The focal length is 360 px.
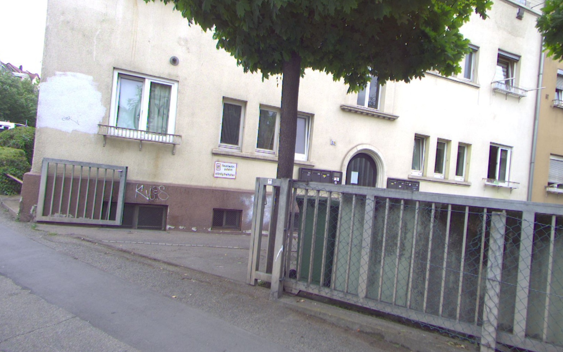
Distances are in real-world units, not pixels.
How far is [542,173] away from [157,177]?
1245 cm

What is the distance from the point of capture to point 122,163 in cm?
741

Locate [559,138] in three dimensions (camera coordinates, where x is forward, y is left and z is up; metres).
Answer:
(12.26, -9.99, 1.28)

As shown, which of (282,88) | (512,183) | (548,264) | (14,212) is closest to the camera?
(548,264)

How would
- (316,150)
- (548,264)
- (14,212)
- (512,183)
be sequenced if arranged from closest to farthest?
(548,264) → (14,212) → (316,150) → (512,183)

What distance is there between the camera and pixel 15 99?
196ft

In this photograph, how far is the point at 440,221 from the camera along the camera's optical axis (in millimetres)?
3157

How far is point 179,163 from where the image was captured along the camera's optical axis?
25.5 feet

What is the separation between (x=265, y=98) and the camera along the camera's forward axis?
8.43 meters

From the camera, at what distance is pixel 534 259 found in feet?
8.65

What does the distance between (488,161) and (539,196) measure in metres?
2.82

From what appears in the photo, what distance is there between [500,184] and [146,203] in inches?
413

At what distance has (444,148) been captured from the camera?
1072 cm

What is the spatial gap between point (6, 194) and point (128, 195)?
3308mm

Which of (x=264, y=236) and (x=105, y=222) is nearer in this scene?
(x=105, y=222)

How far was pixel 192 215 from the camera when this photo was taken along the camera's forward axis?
779 centimetres

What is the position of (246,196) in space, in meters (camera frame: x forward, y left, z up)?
(8.22, 0.78, -0.44)

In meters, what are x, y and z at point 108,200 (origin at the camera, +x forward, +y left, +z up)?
(7.23, 3.33, -0.47)

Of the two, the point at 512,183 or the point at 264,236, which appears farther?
the point at 512,183

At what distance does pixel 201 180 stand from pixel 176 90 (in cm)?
189

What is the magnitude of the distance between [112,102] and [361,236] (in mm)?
5920

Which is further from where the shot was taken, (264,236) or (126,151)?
(264,236)

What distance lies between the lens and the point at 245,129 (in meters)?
8.27
